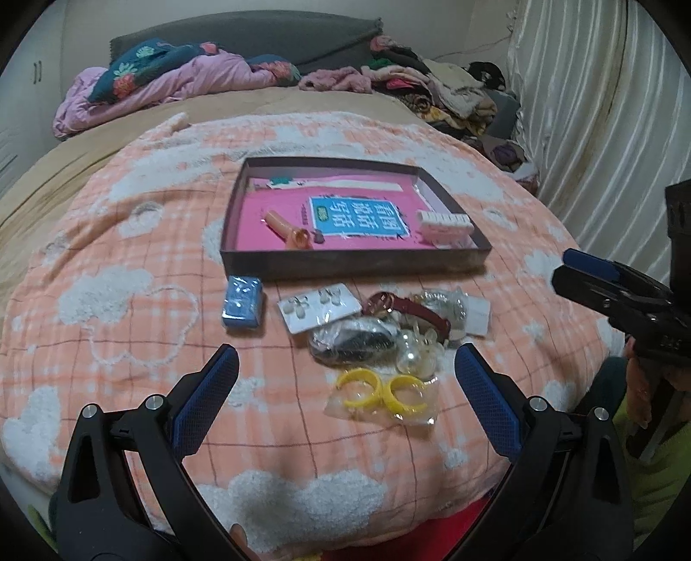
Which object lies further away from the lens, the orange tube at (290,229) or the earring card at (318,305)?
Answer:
The more distant is the orange tube.
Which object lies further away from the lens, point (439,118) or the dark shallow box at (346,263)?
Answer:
The more distant is point (439,118).
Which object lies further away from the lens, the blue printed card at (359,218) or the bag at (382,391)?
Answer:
The more distant is the blue printed card.
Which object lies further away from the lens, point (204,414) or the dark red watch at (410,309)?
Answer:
The more distant is the dark red watch at (410,309).
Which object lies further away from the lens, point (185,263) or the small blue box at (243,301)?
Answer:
The more distant is point (185,263).
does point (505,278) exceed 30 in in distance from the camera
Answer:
No.
